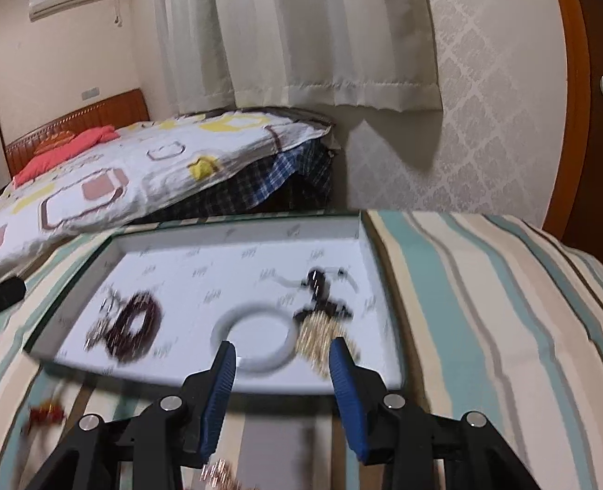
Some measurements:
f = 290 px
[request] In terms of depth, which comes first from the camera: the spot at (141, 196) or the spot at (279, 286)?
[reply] the spot at (279, 286)
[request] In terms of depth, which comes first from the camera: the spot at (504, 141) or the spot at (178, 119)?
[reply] the spot at (504, 141)
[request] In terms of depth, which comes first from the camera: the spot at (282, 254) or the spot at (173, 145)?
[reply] the spot at (282, 254)
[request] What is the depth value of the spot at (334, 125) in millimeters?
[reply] 919 millimeters
